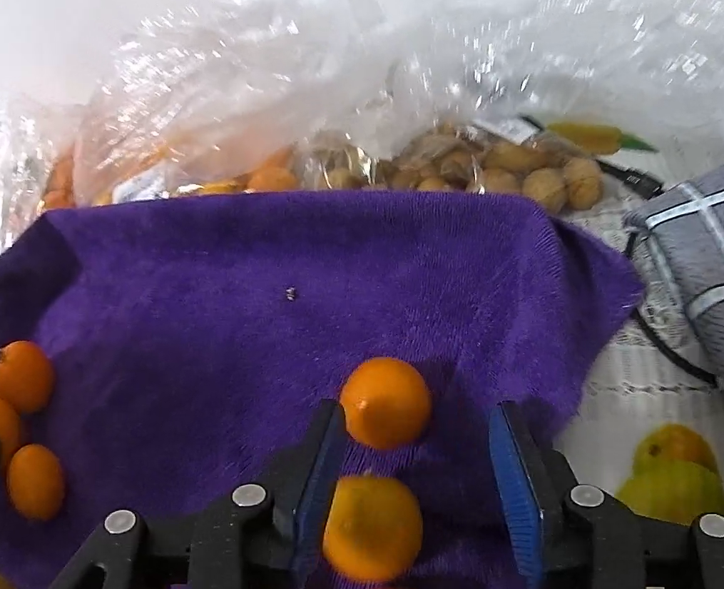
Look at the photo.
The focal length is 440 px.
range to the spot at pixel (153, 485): 16.0 centimeters
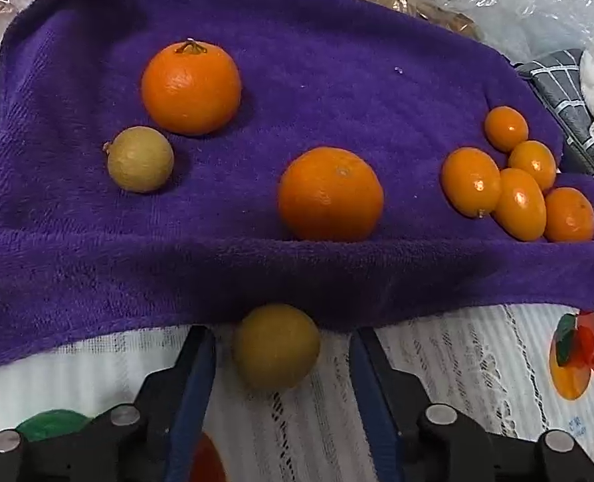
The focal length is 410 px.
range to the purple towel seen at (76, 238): 9.3 centimeters
